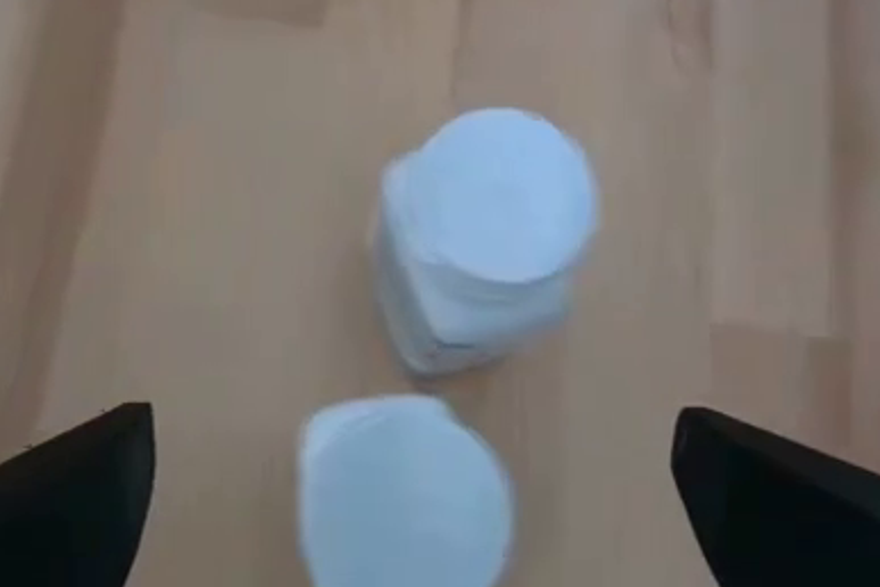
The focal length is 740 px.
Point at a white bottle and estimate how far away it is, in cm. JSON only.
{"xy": [487, 199], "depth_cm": 15.1}
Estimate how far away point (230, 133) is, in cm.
23.9
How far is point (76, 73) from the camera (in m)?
0.240
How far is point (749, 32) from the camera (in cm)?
26.3
